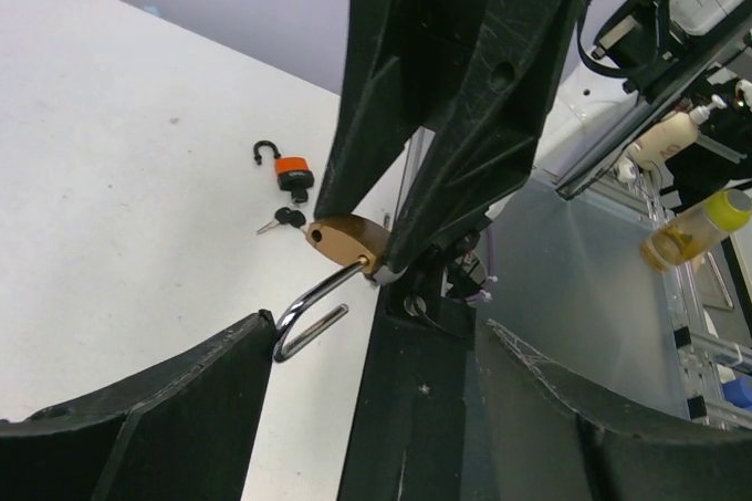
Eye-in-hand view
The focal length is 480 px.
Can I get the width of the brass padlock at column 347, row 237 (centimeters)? 3.0 cm.
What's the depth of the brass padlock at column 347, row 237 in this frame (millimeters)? 179 mm.
